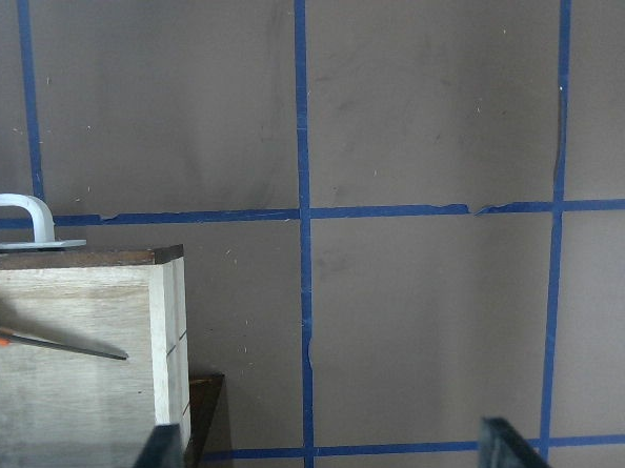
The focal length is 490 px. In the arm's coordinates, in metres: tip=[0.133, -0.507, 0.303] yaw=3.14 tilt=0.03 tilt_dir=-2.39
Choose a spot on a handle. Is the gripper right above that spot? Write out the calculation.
Handle: at (41, 216)
Going straight down, the gripper lands at: (299, 290)
Error right in the picture ≈ -0.162 m
Error up in the picture ≈ 0.074 m
Picture right, in the arm's axes = (cos(yaw), sin(yaw)) = (cos(3.14), sin(3.14)) = (-1.000, 0.002)
Picture up, in the arm's axes = (-sin(yaw), cos(yaw)) = (-0.002, -1.000)
Move = error right × picture right + error up × picture up = -0.162 × (-1.000, 0.002) + 0.074 × (-0.002, -1.000) = (0.162, -0.074) m
New position = tip + move = (0.133, -0.507) + (0.162, -0.074) = (0.295, -0.581) m
Distance to move = √(0.162² + (-0.074)²) = 0.178 m
Lined up (within 0.02 m)? 0.178 ≥ 0.02, so no
